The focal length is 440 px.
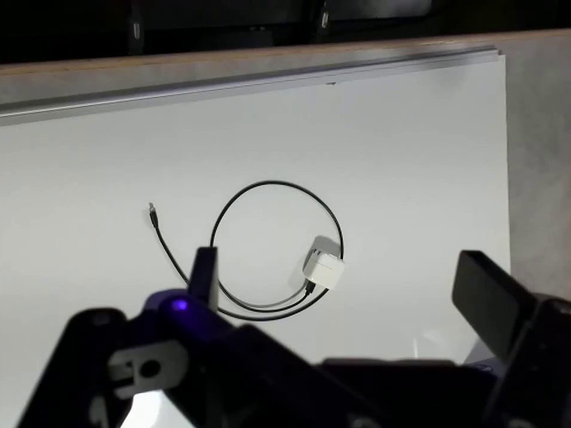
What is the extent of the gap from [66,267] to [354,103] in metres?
0.433

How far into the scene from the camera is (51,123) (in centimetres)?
48.7

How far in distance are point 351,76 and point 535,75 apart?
0.327 meters

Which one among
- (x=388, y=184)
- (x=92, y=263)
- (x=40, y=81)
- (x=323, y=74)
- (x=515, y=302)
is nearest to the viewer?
(x=515, y=302)

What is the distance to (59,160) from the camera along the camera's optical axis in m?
0.496

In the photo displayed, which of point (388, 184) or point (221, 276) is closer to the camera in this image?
point (221, 276)

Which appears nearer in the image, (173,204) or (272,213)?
(173,204)

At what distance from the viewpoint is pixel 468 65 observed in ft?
2.180

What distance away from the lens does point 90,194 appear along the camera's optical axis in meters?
0.513

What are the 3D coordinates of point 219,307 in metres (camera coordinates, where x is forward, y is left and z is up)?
(0.594, 0.091, -0.129)

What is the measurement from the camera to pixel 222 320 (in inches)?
4.29

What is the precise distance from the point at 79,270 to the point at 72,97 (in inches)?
8.16

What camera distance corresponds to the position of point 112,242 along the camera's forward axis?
53.0cm

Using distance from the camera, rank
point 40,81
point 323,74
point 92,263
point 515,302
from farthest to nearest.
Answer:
point 323,74 > point 92,263 > point 40,81 > point 515,302

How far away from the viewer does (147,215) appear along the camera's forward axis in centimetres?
54.0

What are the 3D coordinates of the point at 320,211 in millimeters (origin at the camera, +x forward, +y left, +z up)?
(621, -49, 4)

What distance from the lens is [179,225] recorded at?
0.556m

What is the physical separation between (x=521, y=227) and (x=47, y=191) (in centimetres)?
72.5

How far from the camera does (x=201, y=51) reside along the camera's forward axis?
0.559m

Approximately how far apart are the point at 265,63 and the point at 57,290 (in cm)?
38.6

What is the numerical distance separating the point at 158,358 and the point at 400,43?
2.019ft

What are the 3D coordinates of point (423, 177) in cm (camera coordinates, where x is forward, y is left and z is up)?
(67.1, -20.7, 5.5)

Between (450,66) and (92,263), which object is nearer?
(92,263)
